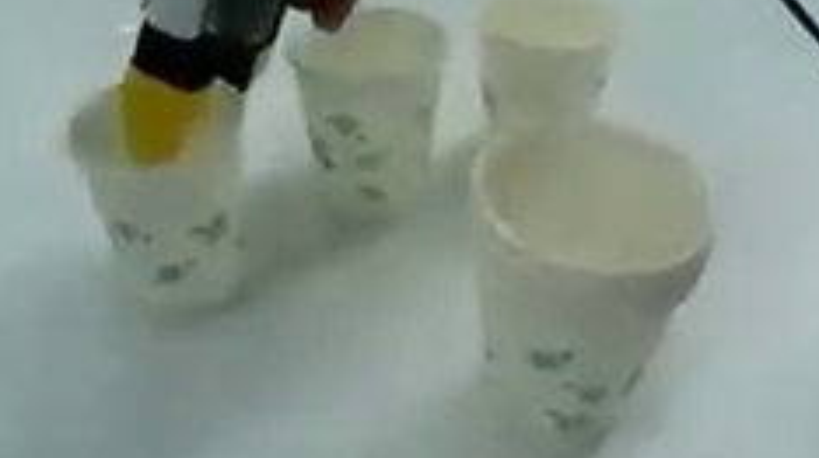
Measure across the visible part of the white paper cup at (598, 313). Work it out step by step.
Physical size ≈ 10.6 cm
Edges: (588, 123), (605, 426)
Apparent size = √((605 − 588)² + (426 − 123)²) = 303 px
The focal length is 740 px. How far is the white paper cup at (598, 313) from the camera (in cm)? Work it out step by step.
Depth = focal length × physical size ÷ apparent size = 740 × 10.6 ÷ 303 = 25.9 cm
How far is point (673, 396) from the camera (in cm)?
28.2
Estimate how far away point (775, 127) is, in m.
0.447
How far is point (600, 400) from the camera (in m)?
0.245
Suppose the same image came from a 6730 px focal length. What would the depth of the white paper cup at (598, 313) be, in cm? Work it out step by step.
Depth = focal length × physical size ÷ apparent size = 6730 × 10.6 ÷ 303 = 235.4 cm
